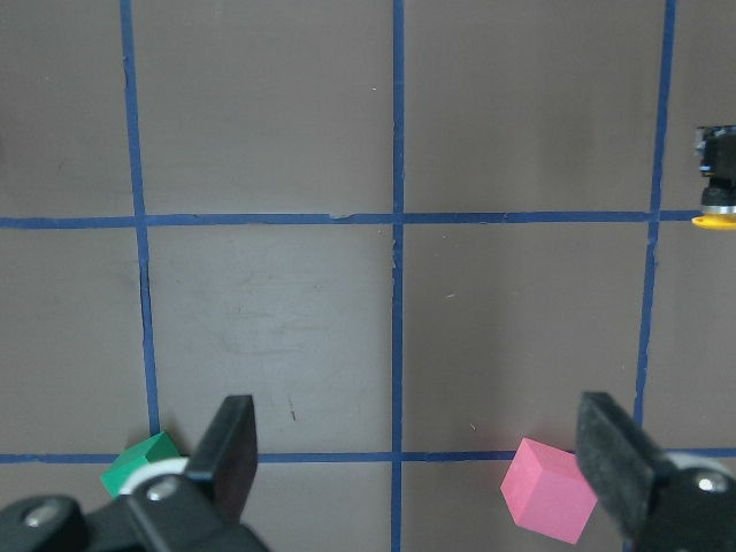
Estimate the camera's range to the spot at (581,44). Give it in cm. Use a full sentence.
In this image, the depth of the spot at (581,44) is roughly 47.4 centimetres.

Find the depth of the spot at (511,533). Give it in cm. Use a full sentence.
The spot at (511,533) has a depth from the camera of 54.8 centimetres.

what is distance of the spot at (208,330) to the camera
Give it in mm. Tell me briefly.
The spot at (208,330) is at a depth of 513 millimetres.

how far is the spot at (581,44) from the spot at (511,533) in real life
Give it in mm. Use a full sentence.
A straight line from the spot at (511,533) to the spot at (581,44) would be 475 millimetres long.

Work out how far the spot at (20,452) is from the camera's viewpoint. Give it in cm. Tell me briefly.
The spot at (20,452) sits 53.1 centimetres from the camera.

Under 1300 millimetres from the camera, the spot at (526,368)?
yep

